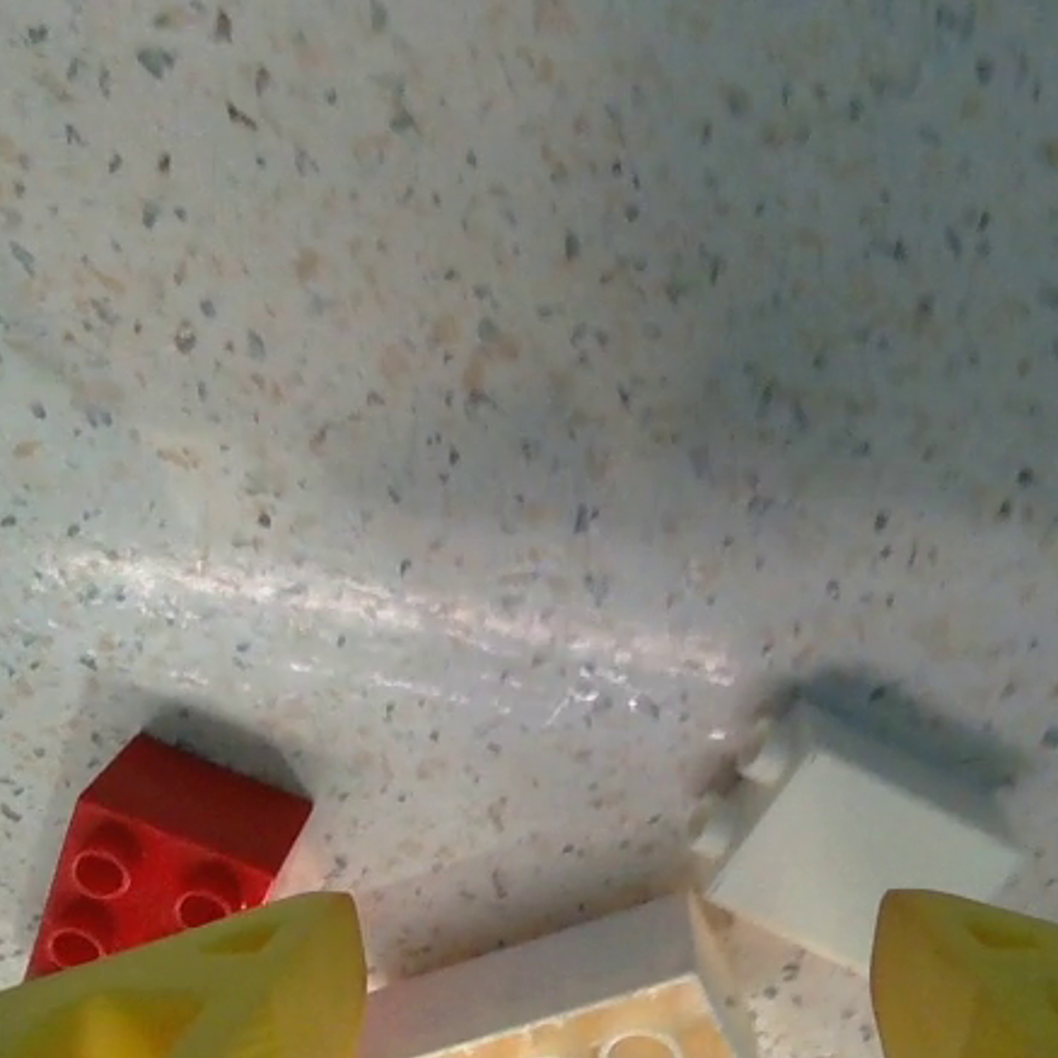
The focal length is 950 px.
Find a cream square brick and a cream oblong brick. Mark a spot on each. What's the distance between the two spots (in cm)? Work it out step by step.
Cream square brick: pixel (853, 836), depth ~ 14.1 cm
Cream oblong brick: pixel (551, 1051), depth ~ 15.3 cm
Offset in the image plane ~ 6.0 cm
Depth offset = 15.3 - 14.1 = 1.2 cm
Total distance = sqrt(offset in the image plane**2 + depth offset**2) = sqrt(6.0**2 + 1.2**2) = 6.1 cm
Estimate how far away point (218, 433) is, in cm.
13.7
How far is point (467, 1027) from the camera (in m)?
0.152
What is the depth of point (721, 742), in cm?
15.3
